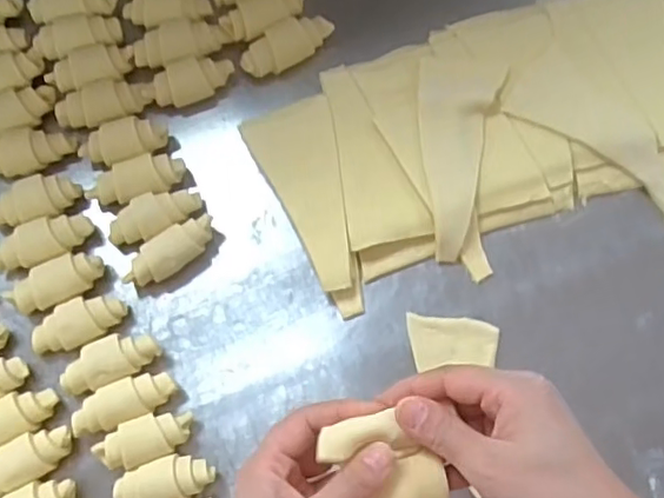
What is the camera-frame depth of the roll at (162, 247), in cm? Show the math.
Edge pixels: (122, 281), (211, 224)
Real span across the view ≈ 8.7 cm
Span in pixels = √((211 - 122)² + (281 - 224)²) = 106 px
Focal length ≈ 690 px
Distance = focal length × real span / span in pixels = 690 × 8.7 / 106 = 56.6 cm
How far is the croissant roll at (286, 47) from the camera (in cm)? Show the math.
Edge pixels: (244, 70), (329, 21)
Real span across the view ≈ 8.7 cm
Span in pixels = √((329 - 244)² + (70 - 21)²) = 98 px
Distance = focal length × real span / span in pixels = 690 × 8.7 / 98 = 61.3 cm
